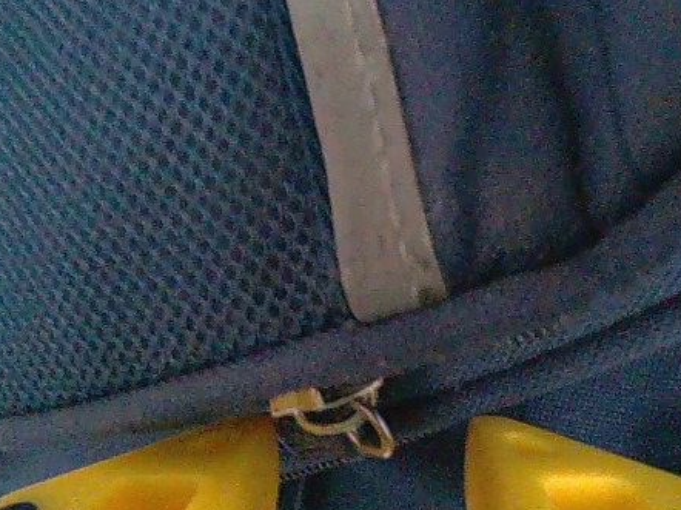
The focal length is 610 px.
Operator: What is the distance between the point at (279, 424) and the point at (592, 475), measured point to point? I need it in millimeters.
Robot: They're about 43 millimeters apart.
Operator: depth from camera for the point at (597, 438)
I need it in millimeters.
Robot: It's about 112 millimeters away.
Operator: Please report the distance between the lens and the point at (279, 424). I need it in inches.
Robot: Looks like 3.5 inches.
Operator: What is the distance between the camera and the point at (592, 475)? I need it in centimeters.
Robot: Close to 7.2 centimeters.
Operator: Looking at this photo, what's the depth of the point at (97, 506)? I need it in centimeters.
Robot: The point at (97, 506) sits about 6.8 centimeters away.
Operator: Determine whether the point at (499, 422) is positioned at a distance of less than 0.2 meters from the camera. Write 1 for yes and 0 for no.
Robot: 1
